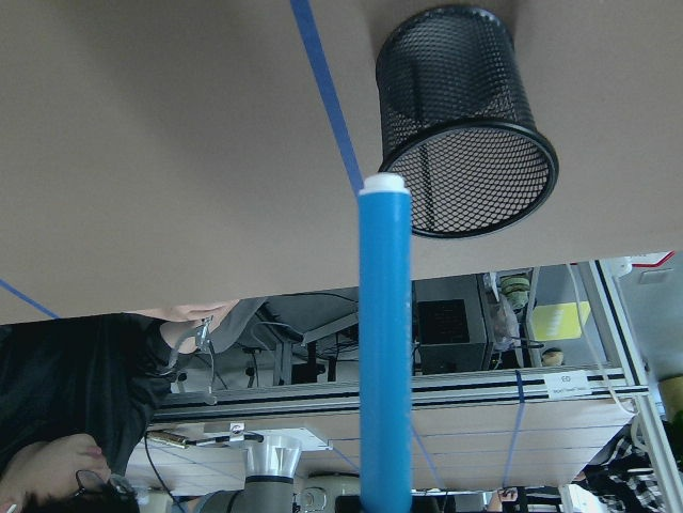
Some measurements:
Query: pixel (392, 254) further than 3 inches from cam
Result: yes
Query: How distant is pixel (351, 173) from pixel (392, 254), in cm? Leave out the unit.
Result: 27.3
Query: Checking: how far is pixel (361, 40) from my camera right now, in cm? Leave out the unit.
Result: 29.3
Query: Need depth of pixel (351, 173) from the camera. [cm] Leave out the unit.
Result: 39.2
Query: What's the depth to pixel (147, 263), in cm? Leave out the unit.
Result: 50.9
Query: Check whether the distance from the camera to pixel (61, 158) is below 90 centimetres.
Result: yes
